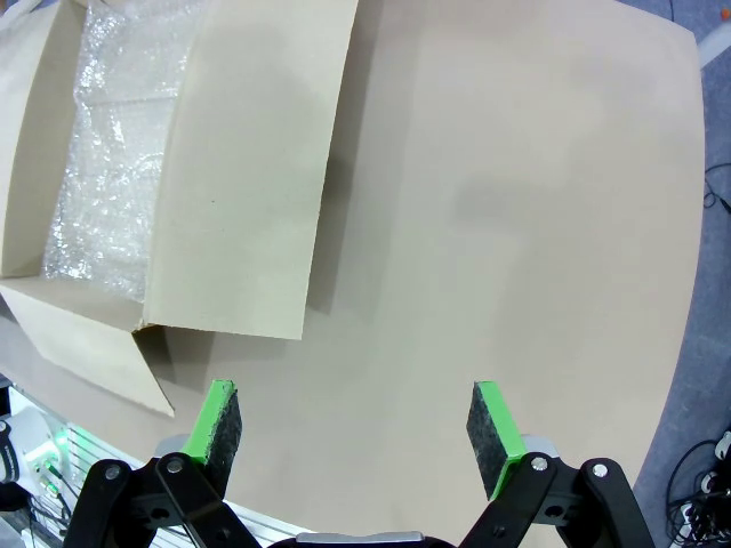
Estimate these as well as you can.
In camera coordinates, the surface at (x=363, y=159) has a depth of three hundred eighty-three millimetres.
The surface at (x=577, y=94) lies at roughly two hundred ninety-nine millimetres from the camera.
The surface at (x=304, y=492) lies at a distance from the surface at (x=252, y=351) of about one hundred seventy-three millimetres.
